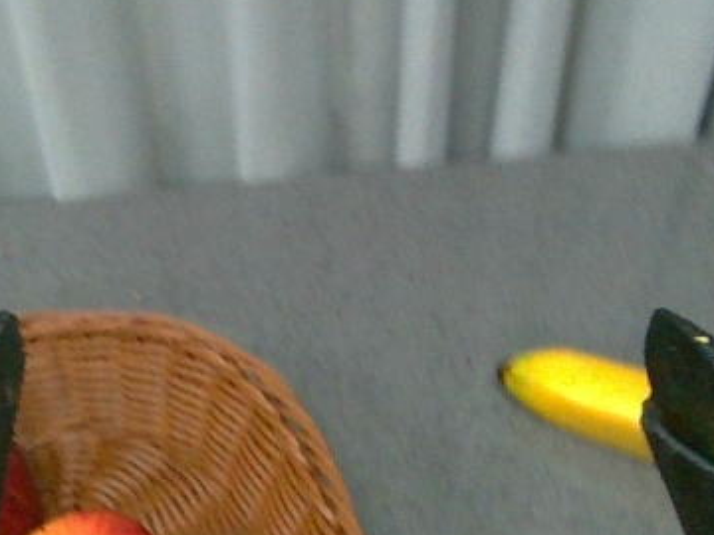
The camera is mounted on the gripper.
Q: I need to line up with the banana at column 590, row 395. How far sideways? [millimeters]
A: Right by 158 mm.
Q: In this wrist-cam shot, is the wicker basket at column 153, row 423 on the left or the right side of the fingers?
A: Left.
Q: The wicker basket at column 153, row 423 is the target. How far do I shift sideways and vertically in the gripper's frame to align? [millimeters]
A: Left by 54 mm, then down by 237 mm.
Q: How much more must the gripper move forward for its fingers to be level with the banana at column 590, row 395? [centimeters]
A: 19.5 cm.
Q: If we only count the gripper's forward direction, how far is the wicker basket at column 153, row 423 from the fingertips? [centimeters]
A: 19.4 cm.
